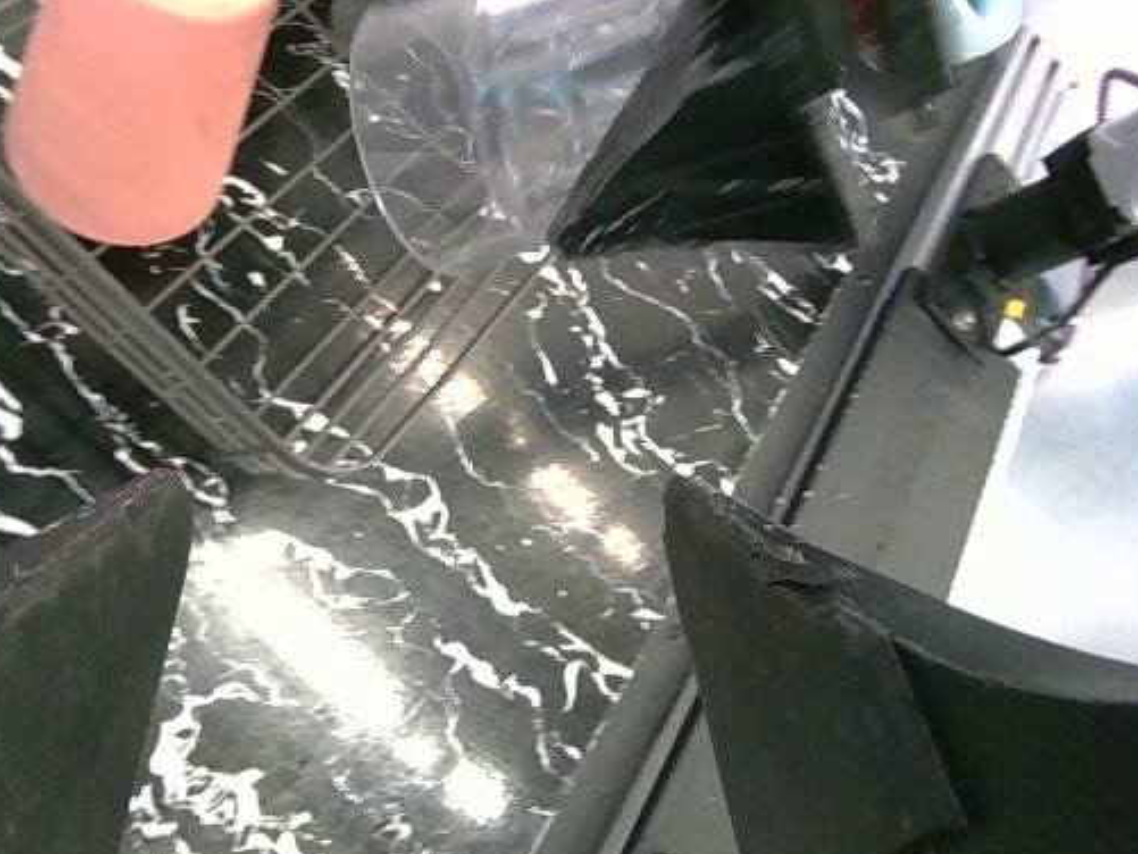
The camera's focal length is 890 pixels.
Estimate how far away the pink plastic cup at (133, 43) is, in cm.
27.4
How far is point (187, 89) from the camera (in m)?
0.277
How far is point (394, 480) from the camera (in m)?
0.403
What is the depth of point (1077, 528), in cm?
62.4
